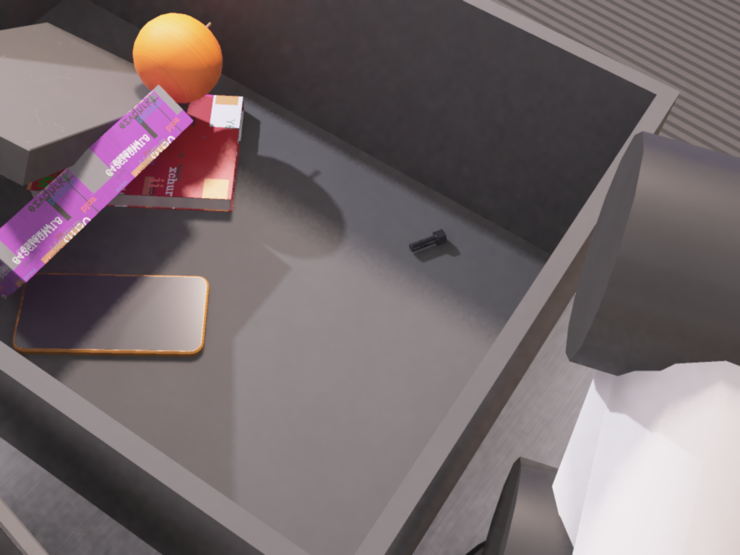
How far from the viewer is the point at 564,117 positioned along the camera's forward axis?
2.177 ft

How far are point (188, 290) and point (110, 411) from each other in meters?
0.116

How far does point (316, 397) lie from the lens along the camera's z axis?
707 millimetres

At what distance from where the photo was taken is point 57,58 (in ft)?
2.507

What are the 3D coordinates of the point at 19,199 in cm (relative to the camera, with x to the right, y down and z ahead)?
(-30.6, -6.8, 78.8)

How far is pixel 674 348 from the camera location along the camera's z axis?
14.61 inches

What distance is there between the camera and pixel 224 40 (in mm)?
837

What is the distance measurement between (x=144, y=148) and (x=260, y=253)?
5.26 inches

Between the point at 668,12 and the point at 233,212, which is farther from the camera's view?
the point at 668,12

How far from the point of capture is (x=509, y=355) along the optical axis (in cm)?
49.3

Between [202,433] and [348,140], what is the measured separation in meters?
0.309

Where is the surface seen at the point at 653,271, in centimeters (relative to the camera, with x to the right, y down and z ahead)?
(11.3, -0.2, 35.9)

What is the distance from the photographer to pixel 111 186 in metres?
0.687

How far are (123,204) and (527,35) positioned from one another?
1.240 ft

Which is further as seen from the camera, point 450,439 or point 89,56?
point 89,56

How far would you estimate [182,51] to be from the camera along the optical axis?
72.3cm

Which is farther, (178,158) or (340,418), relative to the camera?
(178,158)
